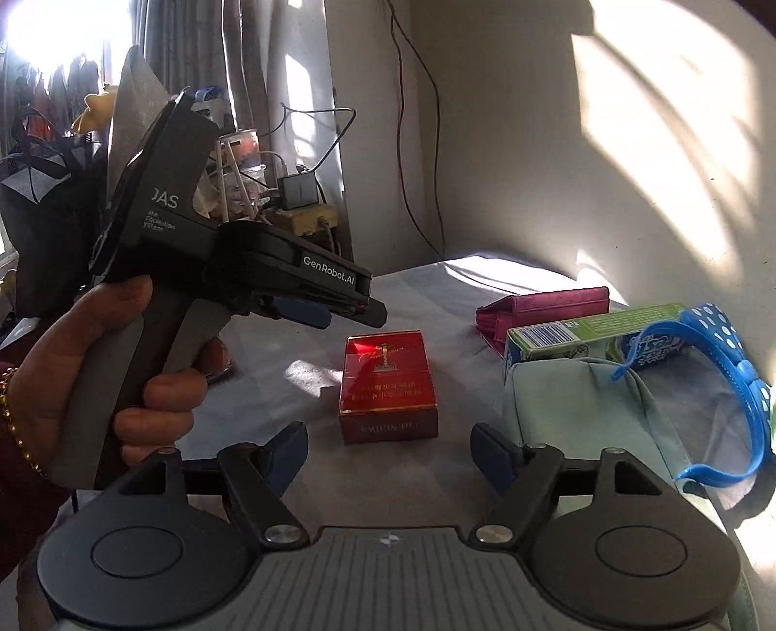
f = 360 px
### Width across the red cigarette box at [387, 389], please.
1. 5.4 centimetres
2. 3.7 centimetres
1

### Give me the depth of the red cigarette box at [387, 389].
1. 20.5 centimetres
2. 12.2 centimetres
1

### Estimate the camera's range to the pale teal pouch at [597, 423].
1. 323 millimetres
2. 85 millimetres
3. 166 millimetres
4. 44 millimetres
3

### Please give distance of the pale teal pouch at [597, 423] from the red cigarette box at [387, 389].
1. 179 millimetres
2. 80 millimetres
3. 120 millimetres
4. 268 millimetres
3

